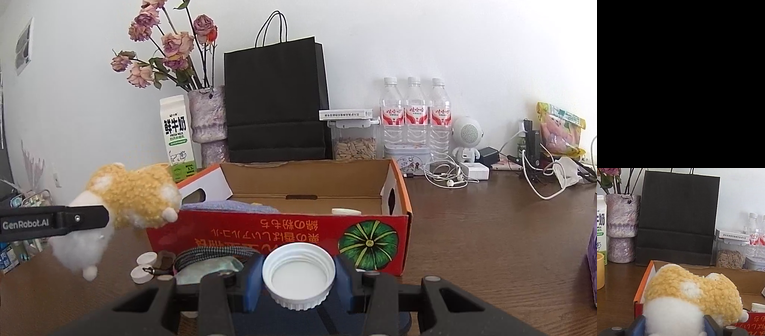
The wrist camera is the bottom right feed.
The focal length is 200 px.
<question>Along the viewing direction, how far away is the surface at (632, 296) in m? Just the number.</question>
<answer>0.440</answer>
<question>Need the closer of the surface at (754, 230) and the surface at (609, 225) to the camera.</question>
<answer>surface at (609, 225)</answer>
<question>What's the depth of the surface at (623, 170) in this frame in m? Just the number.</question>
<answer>0.691</answer>
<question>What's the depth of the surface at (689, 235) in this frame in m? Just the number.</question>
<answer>0.654</answer>
